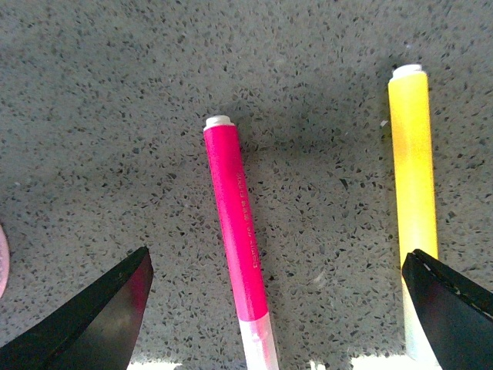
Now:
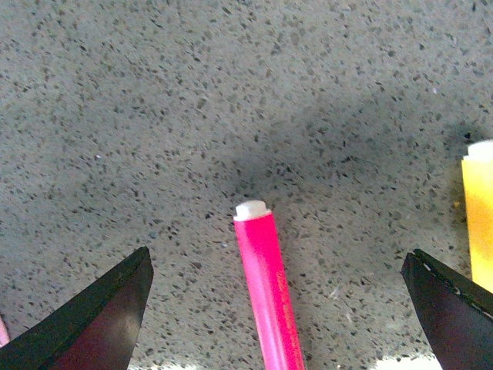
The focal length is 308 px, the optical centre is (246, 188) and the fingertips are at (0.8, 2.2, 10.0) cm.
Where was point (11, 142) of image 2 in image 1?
[16, 71]
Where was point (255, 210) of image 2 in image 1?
[221, 122]
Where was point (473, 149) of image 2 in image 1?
[397, 72]
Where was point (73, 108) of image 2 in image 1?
[71, 42]
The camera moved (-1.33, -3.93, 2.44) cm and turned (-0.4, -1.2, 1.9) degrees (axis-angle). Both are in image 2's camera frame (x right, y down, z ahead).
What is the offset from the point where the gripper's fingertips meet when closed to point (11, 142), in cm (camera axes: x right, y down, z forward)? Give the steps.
Match in image 1: (16, 71)
Lens distortion: small
With the camera's turn undone = (16, 71) rotated by (0.4, 1.2, -1.9) degrees = (22, 78)
Parallax in y = 78 - 142 = -64 px
Pixels from centre = 78 - 188 = -110 px
Depth = (focal length × move down - pixels from centre × move ahead) / parallax = (308 × (-3.93) - (-110) × 2.44) / (-64) = (-1210.44 - (-268.4)) / (-64) = -942.04 / (-64) = 14.7 cm
Right of the camera ≈ -11.4 cm
Down from the camera ≈ -2.3 cm
From the fingertips = (right, down, depth) - fingertips = (-11.4, -2.3, 14.7) - (0.8, 2.2, 10.0) = (-12.2, -4.5, 4.7) cm
Between the fingers? no
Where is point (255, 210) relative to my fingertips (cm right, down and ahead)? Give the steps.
Match in image 1: (221, 122)
Lens distortion: small
With the camera's turn undone = (221, 122) rotated by (0.4, 1.2, -1.9) degrees = (225, 121)
Parallax in y = 121 - 210 = -89 px
Pixels from centre = 121 - 188 = -67 px
Depth = (focal length × move down - pixels from centre × move ahead) / parallax = (308 × (-3.93) - (-67) × 2.44) / (-89) = (-1210.44 - (-163.48)) / (-89) = -1046.96 / (-89) = 11.8 cm
Right of the camera = (x - centre x) × depth / focal length = (255 - 246) × 11.8 / 308 = 0.3 cm
Down from the camera = (y - centre y) × depth / focal length = (210 - 188) × 11.8 / 308 = 0.8 cm
From the fingertips = (right, down, depth) - fingertips = (0.3, 0.8, 11.8) - (0.8, 2.2, 10.0) = (-0.5, -1.4, 1.8) cm
Between the fingers? no
